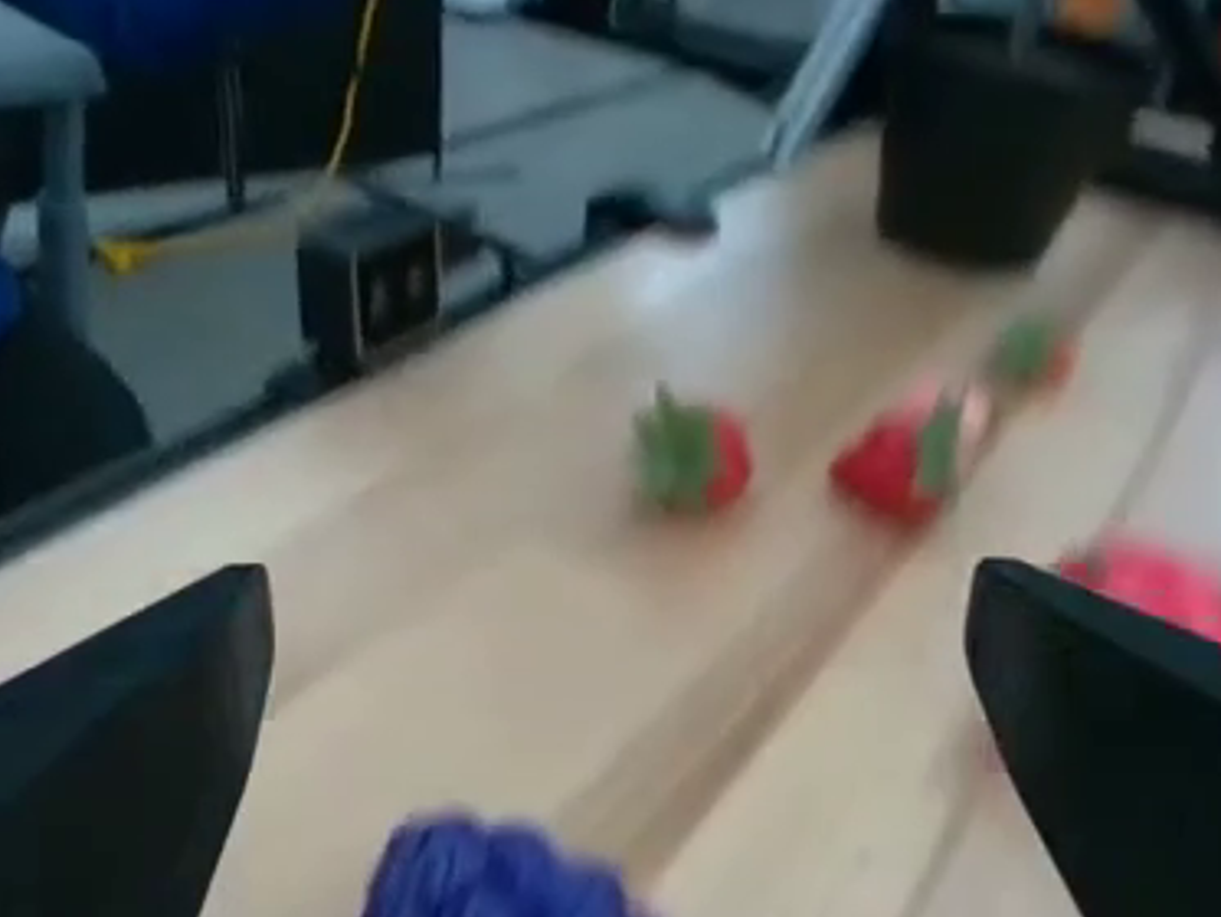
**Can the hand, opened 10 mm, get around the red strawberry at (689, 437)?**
nope

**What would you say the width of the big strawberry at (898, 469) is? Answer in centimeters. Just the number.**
3.1

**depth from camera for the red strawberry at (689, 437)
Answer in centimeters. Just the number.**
31.3

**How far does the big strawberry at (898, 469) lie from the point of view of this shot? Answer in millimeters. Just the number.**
319

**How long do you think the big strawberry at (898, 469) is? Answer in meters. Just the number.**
0.054

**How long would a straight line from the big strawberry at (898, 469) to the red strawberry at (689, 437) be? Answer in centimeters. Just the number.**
6.5

